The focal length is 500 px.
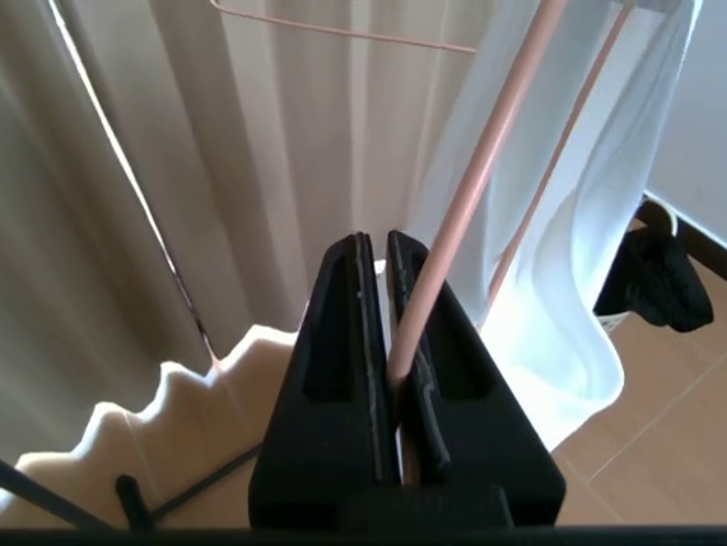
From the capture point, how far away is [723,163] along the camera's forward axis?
5.248 feet

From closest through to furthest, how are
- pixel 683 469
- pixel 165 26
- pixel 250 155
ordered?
pixel 165 26 → pixel 250 155 → pixel 683 469

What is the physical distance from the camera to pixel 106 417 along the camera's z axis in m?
1.17

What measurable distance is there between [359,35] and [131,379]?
892 mm

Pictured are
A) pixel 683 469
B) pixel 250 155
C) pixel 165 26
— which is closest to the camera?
pixel 165 26

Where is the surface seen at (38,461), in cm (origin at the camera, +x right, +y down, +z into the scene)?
(-78.9, 45.9, 114.3)

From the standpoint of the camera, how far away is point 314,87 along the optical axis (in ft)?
2.85

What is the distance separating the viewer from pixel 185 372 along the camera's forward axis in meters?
1.22

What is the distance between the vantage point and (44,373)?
95.0 centimetres

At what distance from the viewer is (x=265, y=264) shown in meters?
1.11

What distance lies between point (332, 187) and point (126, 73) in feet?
1.56

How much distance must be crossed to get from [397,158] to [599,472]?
0.94m

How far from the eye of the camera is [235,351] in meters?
1.29

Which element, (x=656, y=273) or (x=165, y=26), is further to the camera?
(x=656, y=273)

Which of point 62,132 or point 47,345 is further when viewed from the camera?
point 47,345

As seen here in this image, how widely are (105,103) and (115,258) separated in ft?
0.98

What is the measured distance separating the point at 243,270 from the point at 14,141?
517 mm

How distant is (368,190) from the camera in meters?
1.13

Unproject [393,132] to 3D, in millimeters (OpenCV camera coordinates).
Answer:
(61, -299, 1046)

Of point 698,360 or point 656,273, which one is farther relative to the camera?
point 698,360

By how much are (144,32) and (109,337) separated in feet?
2.02

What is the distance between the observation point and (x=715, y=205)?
5.580 feet

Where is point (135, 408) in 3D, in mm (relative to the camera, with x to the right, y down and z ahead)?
(-574, 341, 1203)
